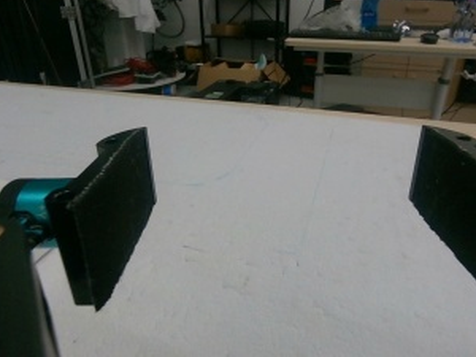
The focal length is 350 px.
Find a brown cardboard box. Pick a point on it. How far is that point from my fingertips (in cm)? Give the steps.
Where the fingertips would meet: at (282, 186), depth: about 11.2 cm
Brown cardboard box: at (221, 69), depth: about 260.2 cm
Ahead = object depth - fingertip depth = 260.2 - 11.2 = 249.0 cm
Right of the fingertips: about -26.3 cm
Down from the fingertips: about -73.8 cm
Total distance = sqrt(ahead^2 + right^2 + down^2) = sqrt(249.0^2 + (-26.3)^2 + (-73.8)^2) = 261.0 cm
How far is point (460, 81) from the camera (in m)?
2.203
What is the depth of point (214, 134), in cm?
36.0
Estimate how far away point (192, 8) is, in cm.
323.0
